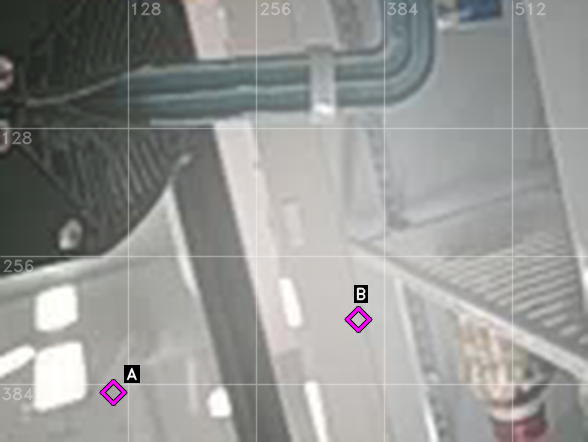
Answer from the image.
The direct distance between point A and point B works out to 9 inches.
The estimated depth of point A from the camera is 34 inches.
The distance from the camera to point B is 30 inches.
